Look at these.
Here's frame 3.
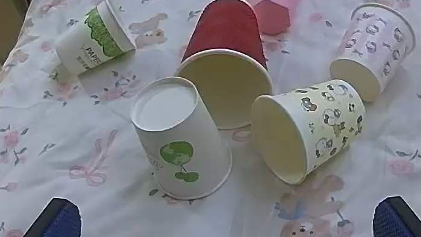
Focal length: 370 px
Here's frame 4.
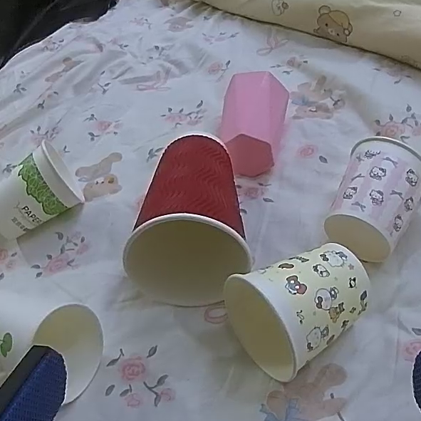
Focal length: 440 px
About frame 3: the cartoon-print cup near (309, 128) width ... 5.9 centimeters
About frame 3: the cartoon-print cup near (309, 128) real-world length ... 8.8 centimeters
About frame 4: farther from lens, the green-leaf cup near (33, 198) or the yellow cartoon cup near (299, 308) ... the green-leaf cup
